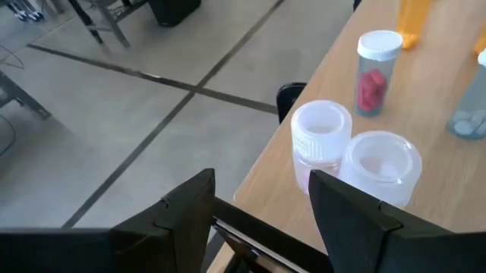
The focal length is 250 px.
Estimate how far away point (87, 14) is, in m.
3.004
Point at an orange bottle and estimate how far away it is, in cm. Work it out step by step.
Pixel: (411, 12)
Edges: (398, 21), (423, 25)
Size in the image = √((423 - 398)² + (25 - 21)²) = 25 px
Real size ≈ 2.2 cm
Depth = focal length · real size / size in the image = 250 · 2.2 / 25 = 22.0 cm
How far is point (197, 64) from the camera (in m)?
2.261
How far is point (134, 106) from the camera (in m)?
2.076
